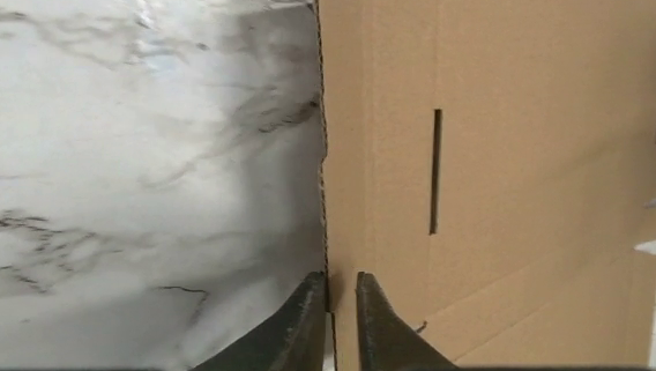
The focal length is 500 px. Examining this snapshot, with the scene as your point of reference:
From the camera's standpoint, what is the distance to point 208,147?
0.143 meters

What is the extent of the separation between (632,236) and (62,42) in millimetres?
325

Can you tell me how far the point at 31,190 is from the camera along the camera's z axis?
12.1 cm

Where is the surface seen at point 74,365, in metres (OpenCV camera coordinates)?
(-0.066, 0.047, 0.133)

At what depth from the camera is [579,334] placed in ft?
0.967

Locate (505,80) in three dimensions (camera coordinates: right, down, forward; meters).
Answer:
(0.071, -0.042, 0.199)

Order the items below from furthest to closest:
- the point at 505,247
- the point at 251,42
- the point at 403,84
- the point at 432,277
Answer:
the point at 505,247
the point at 432,277
the point at 403,84
the point at 251,42

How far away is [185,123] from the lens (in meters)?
0.138

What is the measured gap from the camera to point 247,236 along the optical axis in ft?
0.507

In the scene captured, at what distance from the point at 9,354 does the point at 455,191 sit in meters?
0.153

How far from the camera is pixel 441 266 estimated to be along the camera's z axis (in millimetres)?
203

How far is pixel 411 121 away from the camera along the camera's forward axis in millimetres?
175

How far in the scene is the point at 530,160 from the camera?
0.730 feet

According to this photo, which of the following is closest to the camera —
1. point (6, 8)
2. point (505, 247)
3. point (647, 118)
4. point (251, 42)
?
point (6, 8)

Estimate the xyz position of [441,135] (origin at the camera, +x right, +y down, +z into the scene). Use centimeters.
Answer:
(4.3, -1.8, 18.5)

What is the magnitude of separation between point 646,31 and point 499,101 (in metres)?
0.120

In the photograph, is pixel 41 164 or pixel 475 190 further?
pixel 475 190

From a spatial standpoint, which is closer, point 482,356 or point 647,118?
point 482,356

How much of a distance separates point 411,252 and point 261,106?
82 millimetres

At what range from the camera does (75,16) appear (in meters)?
0.120

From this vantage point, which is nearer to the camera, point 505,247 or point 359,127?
point 359,127

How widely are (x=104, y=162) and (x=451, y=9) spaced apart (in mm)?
121

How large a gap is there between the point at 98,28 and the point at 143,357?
88 mm
